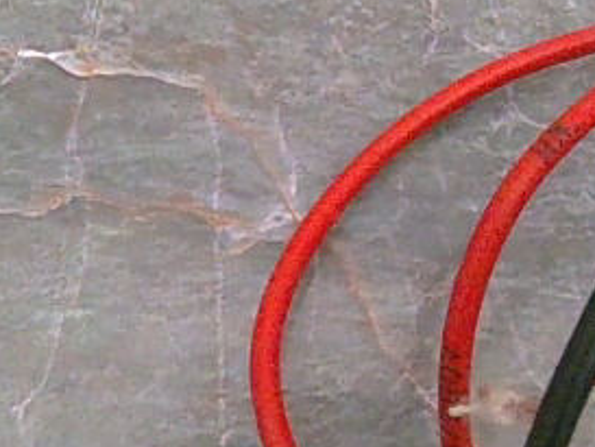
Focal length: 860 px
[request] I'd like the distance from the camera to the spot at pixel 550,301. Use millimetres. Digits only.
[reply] 102
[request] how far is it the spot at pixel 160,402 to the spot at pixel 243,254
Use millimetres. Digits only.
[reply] 20
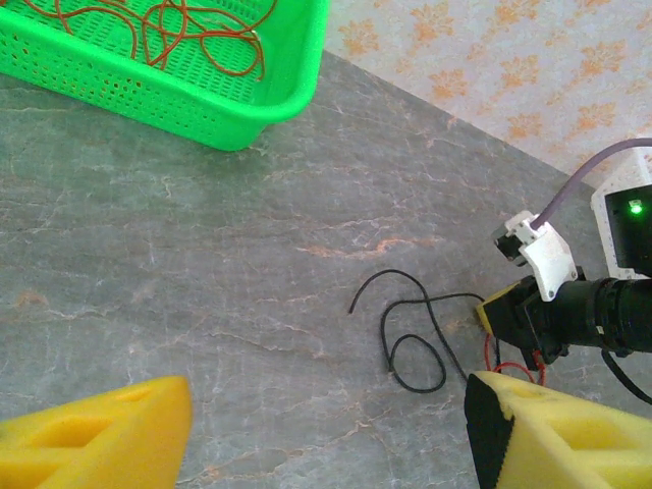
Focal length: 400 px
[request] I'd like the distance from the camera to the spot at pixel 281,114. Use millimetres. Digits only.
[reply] 328
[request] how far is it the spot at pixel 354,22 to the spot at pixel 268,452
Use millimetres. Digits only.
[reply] 501
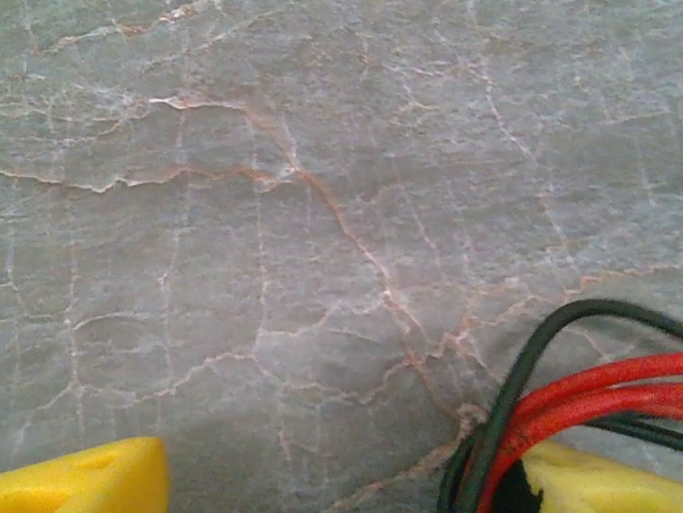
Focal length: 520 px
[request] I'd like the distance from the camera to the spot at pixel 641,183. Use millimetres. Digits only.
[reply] 114
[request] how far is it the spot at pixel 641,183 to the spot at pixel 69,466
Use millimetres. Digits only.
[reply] 121
